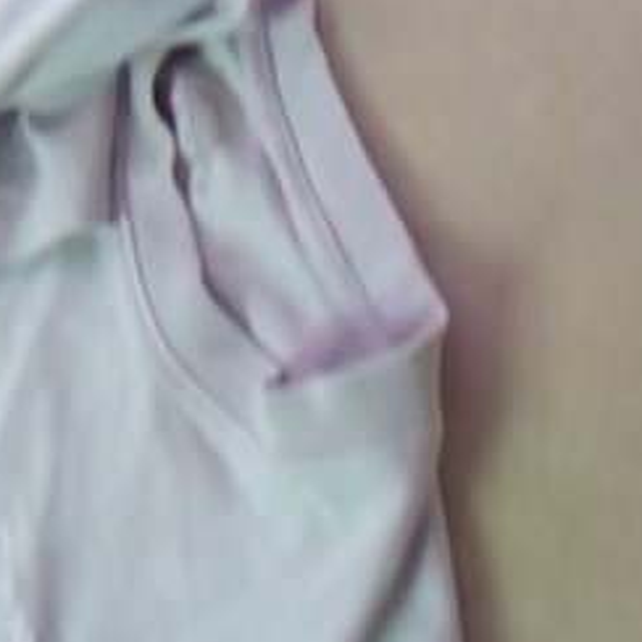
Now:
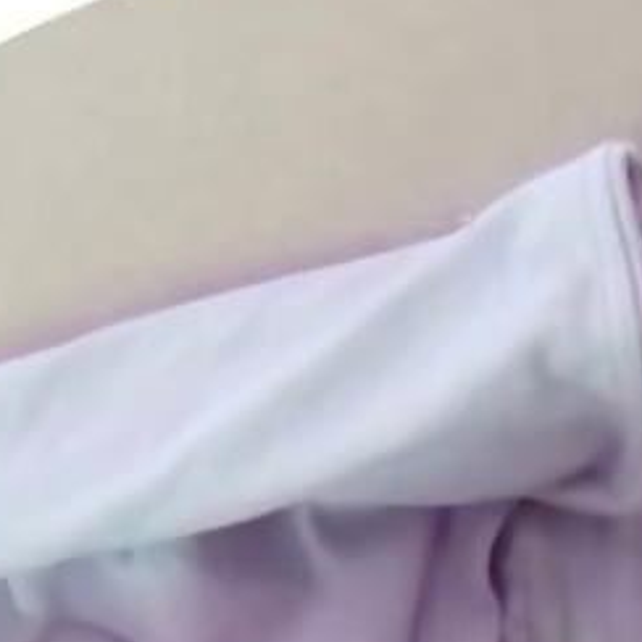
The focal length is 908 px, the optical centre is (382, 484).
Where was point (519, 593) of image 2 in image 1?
[183, 114]
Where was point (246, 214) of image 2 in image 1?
out of view
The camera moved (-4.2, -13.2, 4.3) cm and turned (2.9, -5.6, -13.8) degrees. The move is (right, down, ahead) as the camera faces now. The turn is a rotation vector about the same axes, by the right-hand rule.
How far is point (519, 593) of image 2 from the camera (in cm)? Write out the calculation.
Match in image 1: (183, 114)
Lens distortion: too large to triangulate
Estimated depth ≈ 21.0 cm
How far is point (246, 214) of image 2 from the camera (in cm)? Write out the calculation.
Match in image 1: out of view, so can't triangulate
Estimated depth ≈ 27.2 cm
